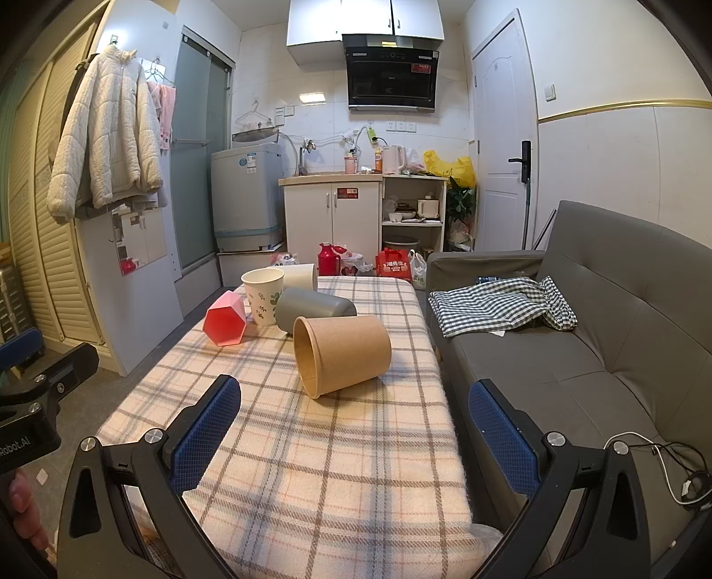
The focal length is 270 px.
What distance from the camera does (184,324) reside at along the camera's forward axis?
1449mm

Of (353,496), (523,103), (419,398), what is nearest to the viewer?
(353,496)

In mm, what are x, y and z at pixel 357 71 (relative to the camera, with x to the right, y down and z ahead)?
(8, -1789, 1614)

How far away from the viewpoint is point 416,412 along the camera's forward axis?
263mm

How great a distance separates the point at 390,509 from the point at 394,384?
15.7 centimetres

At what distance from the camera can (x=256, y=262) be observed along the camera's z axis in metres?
1.961

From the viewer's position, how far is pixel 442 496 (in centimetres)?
17.1

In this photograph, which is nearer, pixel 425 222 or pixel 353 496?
pixel 353 496

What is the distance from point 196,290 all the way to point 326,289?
5.060ft

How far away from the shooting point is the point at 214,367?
32.8 centimetres

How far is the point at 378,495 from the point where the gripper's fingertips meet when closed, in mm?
130

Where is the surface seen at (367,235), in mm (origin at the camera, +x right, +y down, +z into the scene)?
(78, -454, 1955)

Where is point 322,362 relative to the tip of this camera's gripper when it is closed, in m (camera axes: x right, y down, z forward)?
(-0.033, 0.023, 0.123)

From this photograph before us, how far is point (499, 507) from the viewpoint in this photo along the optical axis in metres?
0.357

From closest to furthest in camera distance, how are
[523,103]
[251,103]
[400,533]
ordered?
[400,533]
[523,103]
[251,103]

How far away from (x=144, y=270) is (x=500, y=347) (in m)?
1.611

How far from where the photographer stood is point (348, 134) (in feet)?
6.589

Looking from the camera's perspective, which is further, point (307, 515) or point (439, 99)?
point (439, 99)

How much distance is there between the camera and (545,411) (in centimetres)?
46.1

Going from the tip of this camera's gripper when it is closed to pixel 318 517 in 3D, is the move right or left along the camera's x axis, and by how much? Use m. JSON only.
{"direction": "left", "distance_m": 0.030}

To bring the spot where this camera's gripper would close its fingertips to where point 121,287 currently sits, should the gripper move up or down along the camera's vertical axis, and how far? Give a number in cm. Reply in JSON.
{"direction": "up", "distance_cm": 9.2}

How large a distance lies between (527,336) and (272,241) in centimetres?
177.4

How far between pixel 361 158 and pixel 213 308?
83.06 inches

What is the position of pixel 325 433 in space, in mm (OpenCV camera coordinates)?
(-30, 130, 242)

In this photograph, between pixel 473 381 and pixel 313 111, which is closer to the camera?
pixel 473 381

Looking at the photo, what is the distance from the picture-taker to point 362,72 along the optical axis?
1.623 metres

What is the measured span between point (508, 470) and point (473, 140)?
2.463 metres
